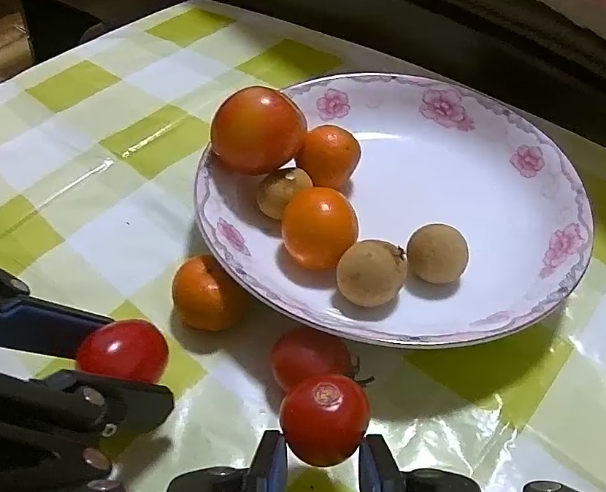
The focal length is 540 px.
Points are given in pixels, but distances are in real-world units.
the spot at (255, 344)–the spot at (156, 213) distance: 0.099 m
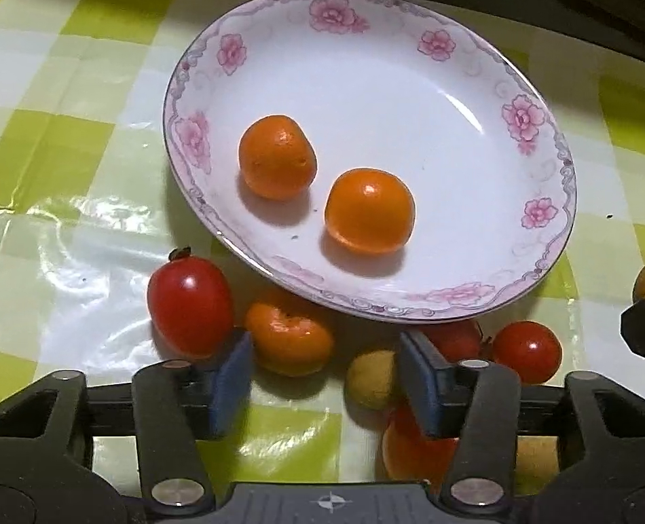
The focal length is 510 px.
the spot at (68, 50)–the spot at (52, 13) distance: 0.039 m
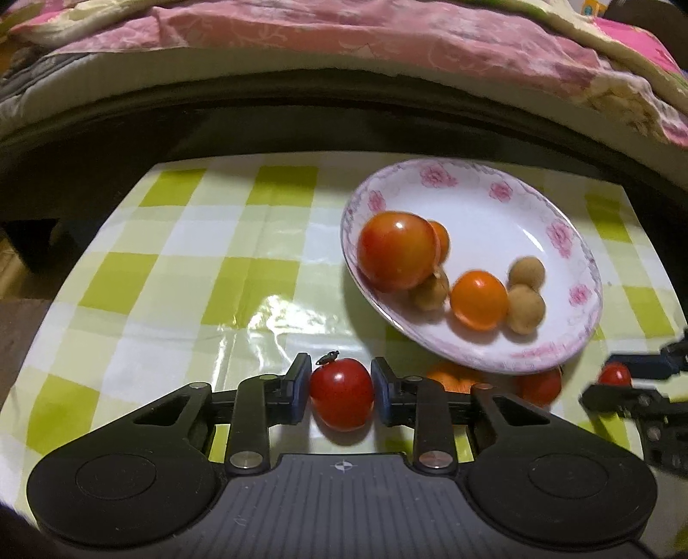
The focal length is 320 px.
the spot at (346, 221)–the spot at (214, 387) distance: 0.125 m
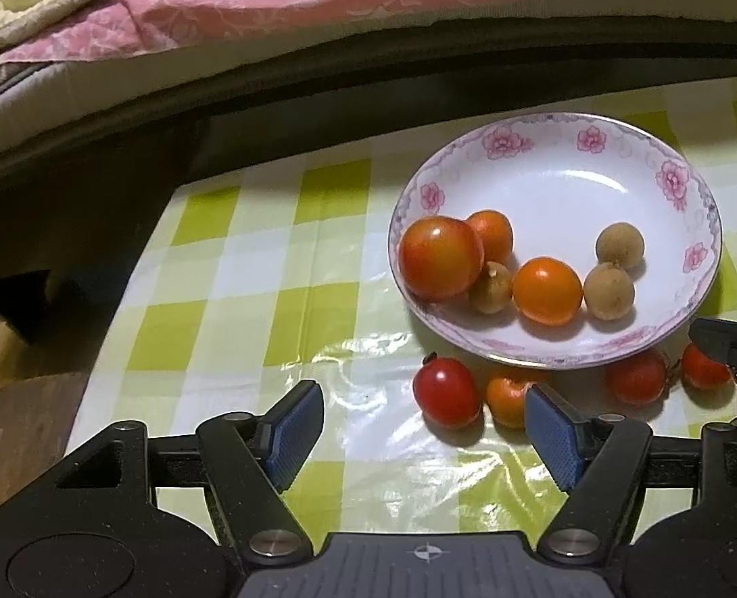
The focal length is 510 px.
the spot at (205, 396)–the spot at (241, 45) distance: 0.256 m
